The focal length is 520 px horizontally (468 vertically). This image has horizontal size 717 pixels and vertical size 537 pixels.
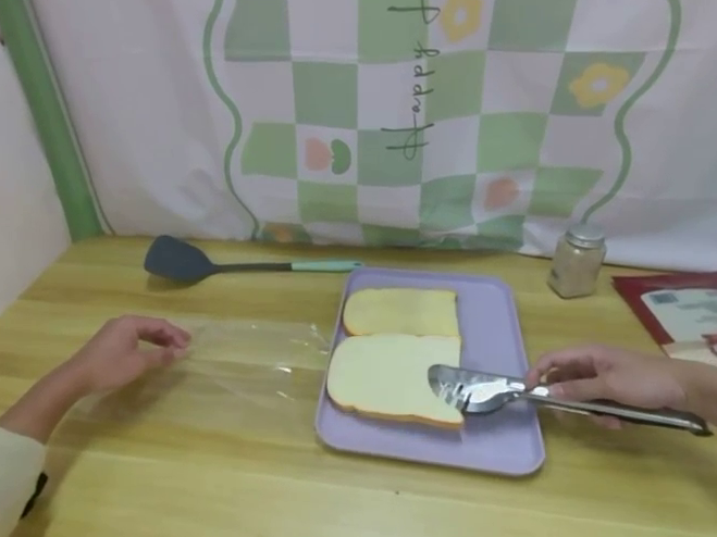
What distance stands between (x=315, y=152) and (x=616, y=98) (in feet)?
1.18

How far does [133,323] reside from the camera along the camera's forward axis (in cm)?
53.8

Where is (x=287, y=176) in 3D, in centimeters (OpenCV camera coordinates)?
(-9.7, -14.1, 70.2)

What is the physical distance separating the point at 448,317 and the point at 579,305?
0.577ft

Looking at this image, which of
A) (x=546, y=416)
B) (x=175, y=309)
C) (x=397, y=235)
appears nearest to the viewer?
(x=546, y=416)

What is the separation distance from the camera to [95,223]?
82.2 centimetres

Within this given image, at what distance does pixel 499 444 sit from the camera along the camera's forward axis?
0.54 m

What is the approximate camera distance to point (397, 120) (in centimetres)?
61.8

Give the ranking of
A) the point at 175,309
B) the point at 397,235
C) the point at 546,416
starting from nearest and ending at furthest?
the point at 546,416 < the point at 175,309 < the point at 397,235

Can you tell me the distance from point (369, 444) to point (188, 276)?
38.8 cm

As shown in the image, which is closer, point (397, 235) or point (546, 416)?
point (546, 416)

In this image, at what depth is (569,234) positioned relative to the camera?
681 mm

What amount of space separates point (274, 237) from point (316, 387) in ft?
1.09

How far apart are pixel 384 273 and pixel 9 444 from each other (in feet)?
1.60

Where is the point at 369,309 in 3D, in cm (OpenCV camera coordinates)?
(1.3, 5.8, 68.0)

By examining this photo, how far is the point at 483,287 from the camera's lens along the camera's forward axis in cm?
72.5

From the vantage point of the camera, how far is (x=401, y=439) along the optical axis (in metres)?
0.54

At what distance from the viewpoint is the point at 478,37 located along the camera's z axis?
0.60 meters

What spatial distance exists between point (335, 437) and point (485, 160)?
0.43m

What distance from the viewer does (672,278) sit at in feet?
2.47

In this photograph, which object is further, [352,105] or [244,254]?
[244,254]

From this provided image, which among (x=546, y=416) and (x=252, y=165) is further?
(x=252, y=165)

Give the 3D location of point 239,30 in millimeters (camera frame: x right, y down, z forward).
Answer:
(-140, -314, 580)
